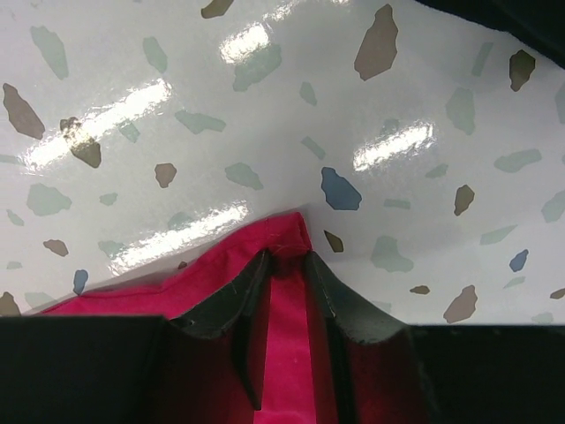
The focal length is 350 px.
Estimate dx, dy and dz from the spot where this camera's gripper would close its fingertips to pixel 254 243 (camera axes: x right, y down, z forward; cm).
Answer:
(-1.3, -0.7, -0.1)

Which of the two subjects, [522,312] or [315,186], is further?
[522,312]

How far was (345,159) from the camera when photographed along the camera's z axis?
133 mm

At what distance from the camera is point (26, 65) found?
12.3 centimetres

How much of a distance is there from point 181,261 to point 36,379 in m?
0.129

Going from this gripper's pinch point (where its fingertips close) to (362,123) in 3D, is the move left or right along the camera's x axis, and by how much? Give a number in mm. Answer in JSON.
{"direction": "right", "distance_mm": 28}

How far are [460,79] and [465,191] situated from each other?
4.3cm

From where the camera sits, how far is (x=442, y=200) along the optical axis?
138mm

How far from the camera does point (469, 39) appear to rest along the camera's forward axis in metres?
0.113

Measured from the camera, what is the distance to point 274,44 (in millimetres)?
117

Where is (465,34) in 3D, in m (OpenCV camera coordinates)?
(0.058, -0.060, 0.112)

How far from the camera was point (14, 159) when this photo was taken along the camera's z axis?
0.457 ft

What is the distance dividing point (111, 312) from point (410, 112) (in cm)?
16.0

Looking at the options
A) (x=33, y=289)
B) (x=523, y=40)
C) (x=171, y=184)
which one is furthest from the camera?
(x=33, y=289)

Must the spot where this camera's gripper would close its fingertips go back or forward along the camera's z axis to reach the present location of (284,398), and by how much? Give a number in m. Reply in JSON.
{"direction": "forward", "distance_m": 0.028}

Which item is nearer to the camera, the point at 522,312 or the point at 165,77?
the point at 165,77

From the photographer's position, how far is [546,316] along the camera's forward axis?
161mm

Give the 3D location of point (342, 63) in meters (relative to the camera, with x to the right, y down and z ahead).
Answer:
(0.018, -0.053, 0.118)

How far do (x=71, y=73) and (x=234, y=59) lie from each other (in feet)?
0.196

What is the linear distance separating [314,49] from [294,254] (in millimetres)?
79

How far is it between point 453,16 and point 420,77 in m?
0.020

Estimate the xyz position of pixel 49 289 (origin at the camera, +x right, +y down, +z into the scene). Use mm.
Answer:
(-117, 35, 168)

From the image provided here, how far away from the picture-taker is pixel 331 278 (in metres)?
0.109

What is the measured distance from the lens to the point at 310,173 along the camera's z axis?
0.447 feet

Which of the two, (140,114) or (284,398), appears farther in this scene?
(284,398)

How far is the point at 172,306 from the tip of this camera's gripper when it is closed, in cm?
6.0

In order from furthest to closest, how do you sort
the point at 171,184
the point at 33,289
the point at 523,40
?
the point at 33,289 → the point at 171,184 → the point at 523,40
